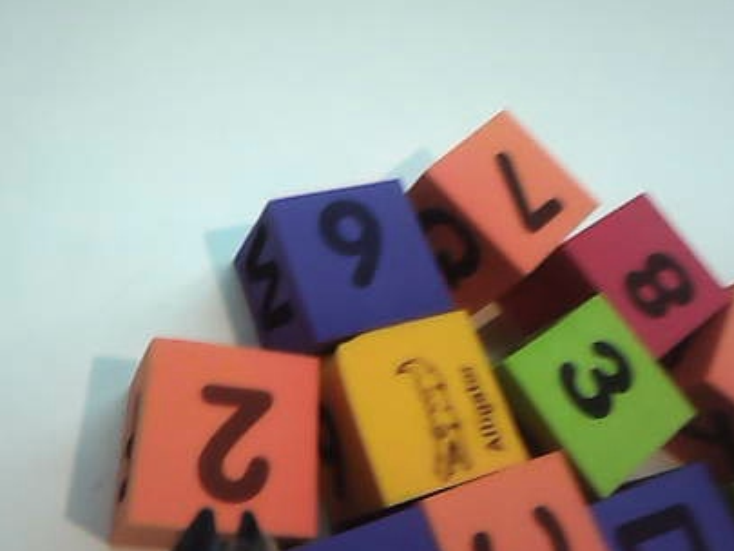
Given 18 cm, is the surface at (579,86) nearer the camera than that?
Options: Yes | No
Answer: No
Given 20 cm, is the surface at (209,64) nearer the camera than that?
Options: Yes | No
Answer: No
Given 86 cm, is the surface at (531,48) nearer the camera than that?
Options: Yes | No
Answer: Yes
